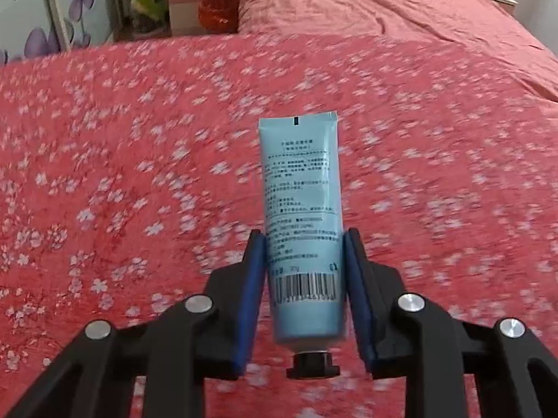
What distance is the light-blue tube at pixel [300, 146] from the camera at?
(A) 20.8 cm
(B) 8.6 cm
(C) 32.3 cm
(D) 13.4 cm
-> D
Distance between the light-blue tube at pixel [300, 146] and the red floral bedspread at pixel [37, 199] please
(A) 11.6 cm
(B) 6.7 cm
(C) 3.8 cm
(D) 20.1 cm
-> D
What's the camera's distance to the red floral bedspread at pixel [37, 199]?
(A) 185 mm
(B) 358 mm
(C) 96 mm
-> A
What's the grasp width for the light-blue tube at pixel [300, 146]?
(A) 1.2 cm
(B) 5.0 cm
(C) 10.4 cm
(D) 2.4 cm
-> D
